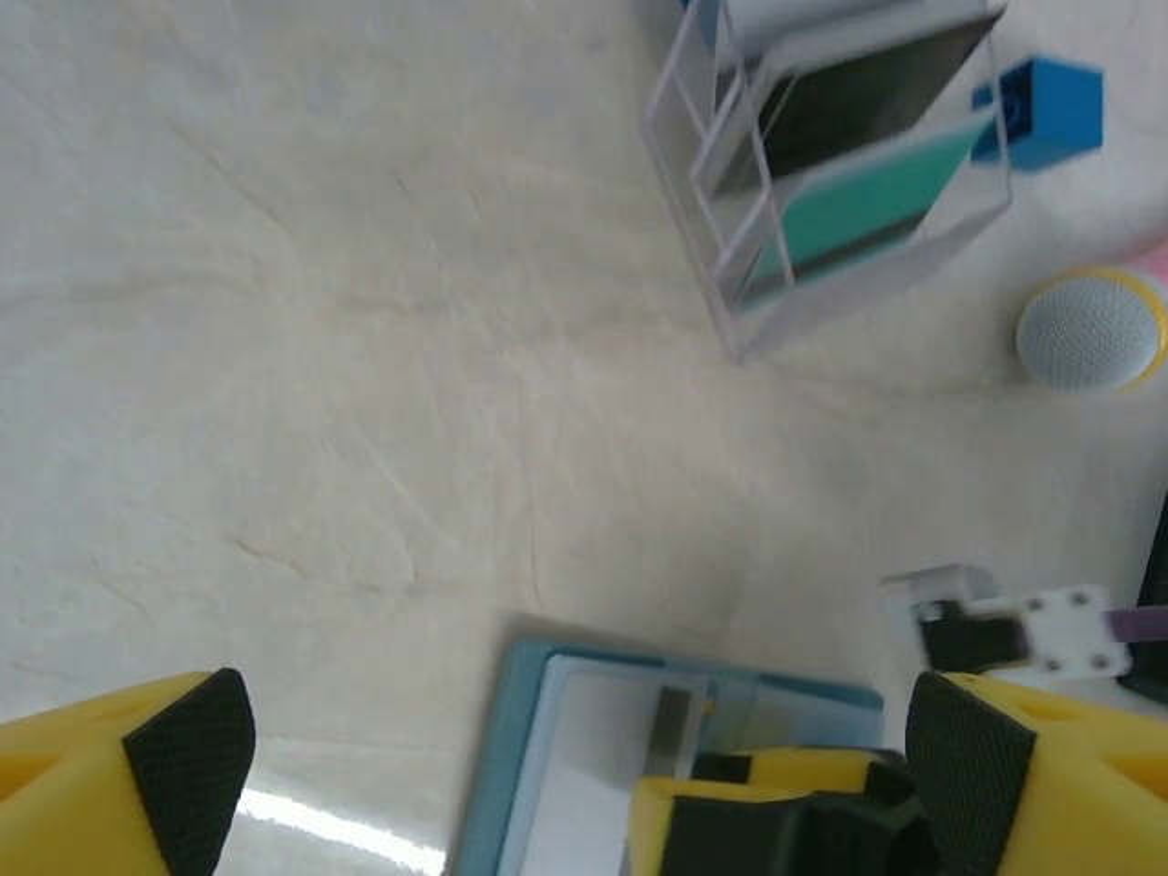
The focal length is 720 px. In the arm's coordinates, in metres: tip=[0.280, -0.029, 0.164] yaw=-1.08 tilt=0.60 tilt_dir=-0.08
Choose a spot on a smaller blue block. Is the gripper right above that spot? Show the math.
Smaller blue block: at (1052, 99)
Spot straight below the gripper: (415, 568)
Gap right in the picture ≈ 0.239 m
Gap up in the picture ≈ 0.176 m
Picture right, in the arm's axes = (cos(yaw), sin(yaw)) = (cos(-1.08), sin(-1.08)) = (0.471, -0.882)
Picture up, in the arm's axes = (-sin(yaw), cos(yaw)) = (0.882, 0.471)
Move = gap right × picture right + gap up × picture up = 0.239 × (0.471, -0.882) + 0.176 × (0.882, 0.471) = (0.268, -0.128) m
New position = tip + move = (0.280, -0.029) + (0.268, -0.128) = (0.548, -0.157) m
Length of the move = √(0.268² + (-0.128)²) = 0.297 m
Lined up (within 0.02 m)? 0.297 ≥ 0.02, so no
